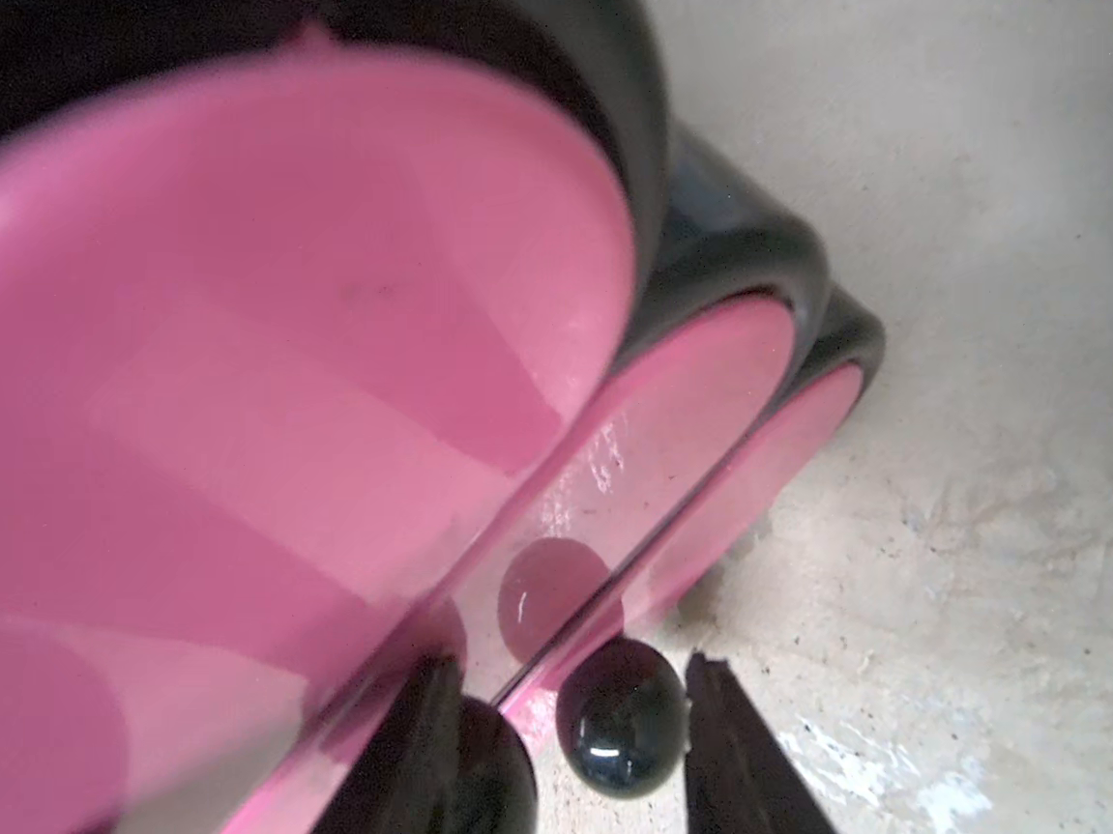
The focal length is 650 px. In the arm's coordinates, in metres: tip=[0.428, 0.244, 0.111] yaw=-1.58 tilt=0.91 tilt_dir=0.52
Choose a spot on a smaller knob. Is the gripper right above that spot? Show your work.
Smaller knob: pixel (622, 713)
Going straight down, the gripper lands at: (768, 632)
Gap right in the picture ≈ -0.019 m
Gap up in the picture ≈ -0.012 m
Picture right, in the arm's axes = (cos(yaw), sin(yaw)) = (cos(-1.58), sin(-1.58)) = (-0.009, -1.000)
Picture up, in the arm's axes = (-sin(yaw), cos(yaw)) = (1.000, -0.009)
Move = gap right × picture right + gap up × picture up = -0.019 × (-0.009, -1.000) + (-0.012) × (1.000, -0.009) = (-0.012, 0.019) m
Goal = tip + move = (0.428, 0.244) + (-0.012, 0.019) = (0.416, 0.263) m
Length of the move = √((-0.012)² + 0.019²) = 0.022 m
Lined up (within 0.02 m)? 0.022 ≥ 0.02, so no
